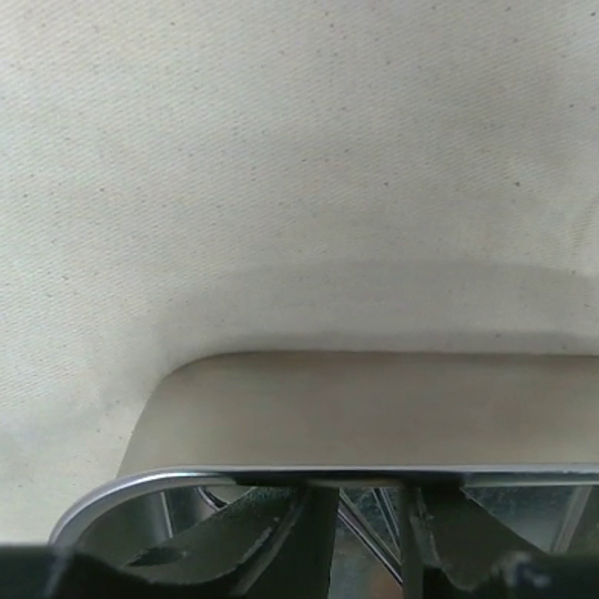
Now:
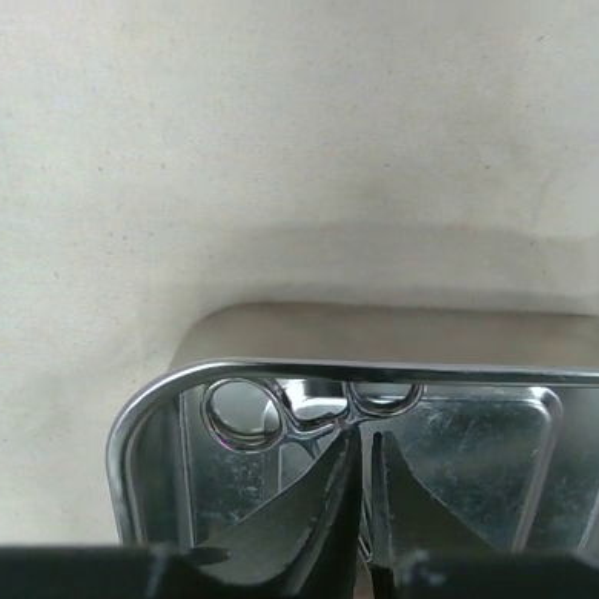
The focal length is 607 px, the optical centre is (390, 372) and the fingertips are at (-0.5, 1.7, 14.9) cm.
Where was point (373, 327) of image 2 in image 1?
[371, 387]
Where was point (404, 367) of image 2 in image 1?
[412, 469]
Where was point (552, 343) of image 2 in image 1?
[593, 403]
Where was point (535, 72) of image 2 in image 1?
[583, 61]
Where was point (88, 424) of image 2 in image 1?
[51, 475]
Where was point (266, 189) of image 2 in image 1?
[232, 218]
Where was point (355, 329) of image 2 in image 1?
[348, 392]
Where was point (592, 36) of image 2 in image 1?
out of view
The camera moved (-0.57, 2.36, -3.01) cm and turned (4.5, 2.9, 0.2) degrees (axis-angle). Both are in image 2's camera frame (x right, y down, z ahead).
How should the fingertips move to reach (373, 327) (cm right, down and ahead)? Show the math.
Same point in image 1: (371, 387)
Lens distortion: small
With the camera's turn undone = (371, 387) rotated by (-4.5, -2.9, -0.2) degrees = (340, 435)
Shift in y = 435 − 327 = 108 px
Pixels from centre = 435 − 372 = 63 px
Depth = (focal length × move down − pixels from centre × move ahead) ÷ shift = (607 × 2.36 − 63 × (-3.01)) ÷ 108 = (1432.52 − (-189.63)) ÷ 108 = 1622.15 ÷ 108 = 15.0 cm
Right of the camera = (x − centre x) × depth ÷ focal length = (373 − 390) × 15.0 ÷ 607 = -0.4 cm
Down from the camera = (y − centre y) × depth ÷ focal length = (327 − 372) × 15.0 ÷ 607 = -1.1 cm
Offset = (right, down, depth) − fingertips = (-0.4, -1.1, 15.0) − (-0.5, 1.7, 14.9) = (0.1, -2.8, 0.1) cm
Between the fingers? no
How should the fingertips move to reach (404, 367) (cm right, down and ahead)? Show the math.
Same point in image 1: (412, 469)
Lens distortion: small
With the camera's turn undone = (412, 469) rotated by (-4.5, -2.9, -0.2) degrees = (382, 519)
Shift in y = 519 − 367 = 152 px
Pixels from centre = 519 − 372 = 147 px
Depth = (focal length × move down − pixels from centre × move ahead) ÷ shift = (607 × 2.36 − 147 × (-3.01)) ÷ 152 = (1432.52 − (-442.47)) ÷ 152 = 1874.99 ÷ 152 = 12.3 cm
Right of the camera = (x − centre x) × depth ÷ focal length = (404 − 390) × 12.3 ÷ 607 = 0.3 cm
Down from the camera = (y − centre y) × depth ÷ focal length = (367 − 372) × 12.3 ÷ 607 = -0.1 cm
Offset = (right, down, depth) − fingertips = (0.3, -0.1, 12.3) − (-0.5, 1.7, 14.9) = (0.8, -1.8, -2.6) cm
Between the fingers? no
